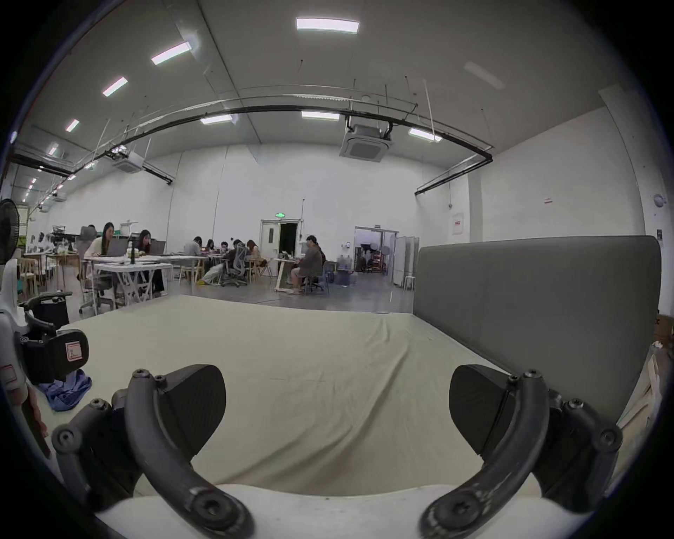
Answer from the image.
1. What's the range from the camera to point (487, 155)?
About 3.52 metres
2. From the camera's point of view, is point (486, 140) more than 10 metres away?
No
3. Point (269, 257) from point (300, 316), distance?
About 6.31 metres
4. Estimate how far point (440, 261) lies from point (481, 173) in the physical scene.
About 8.52 metres
5. How far from the camera would you say point (300, 316) is?
About 1.24 metres
6. How far is it from point (397, 244) over to point (486, 140)?
About 5.14 metres
7. What's the camera's distance to point (397, 244)?
About 7.18 metres
